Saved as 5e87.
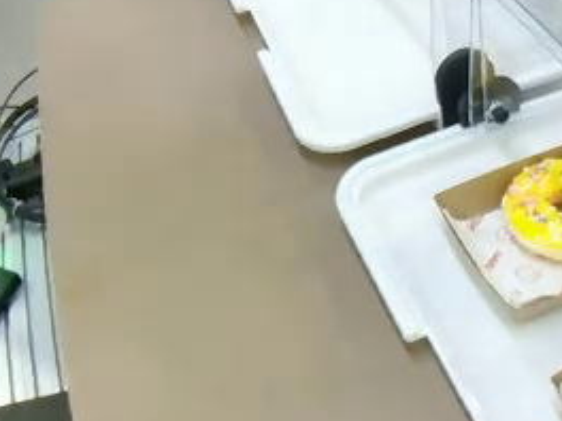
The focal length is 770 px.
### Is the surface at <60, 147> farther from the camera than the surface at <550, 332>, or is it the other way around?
the surface at <60, 147>

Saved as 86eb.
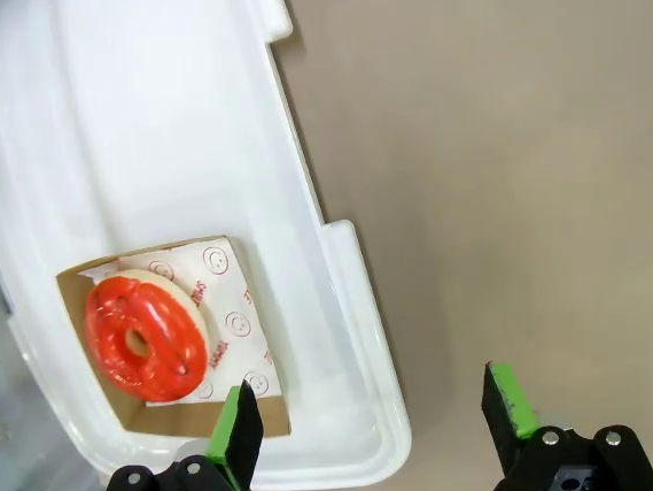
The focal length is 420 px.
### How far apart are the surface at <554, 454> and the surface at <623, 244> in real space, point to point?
0.168m

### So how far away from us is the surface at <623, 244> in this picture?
0.195m

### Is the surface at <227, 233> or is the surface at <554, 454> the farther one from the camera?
the surface at <227, 233>

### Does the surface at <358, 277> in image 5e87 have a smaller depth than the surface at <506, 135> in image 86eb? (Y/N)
N

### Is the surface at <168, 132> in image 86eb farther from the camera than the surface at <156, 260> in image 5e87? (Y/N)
N

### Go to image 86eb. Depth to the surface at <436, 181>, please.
0.193m

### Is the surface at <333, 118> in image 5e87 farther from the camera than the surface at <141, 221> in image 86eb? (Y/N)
Y

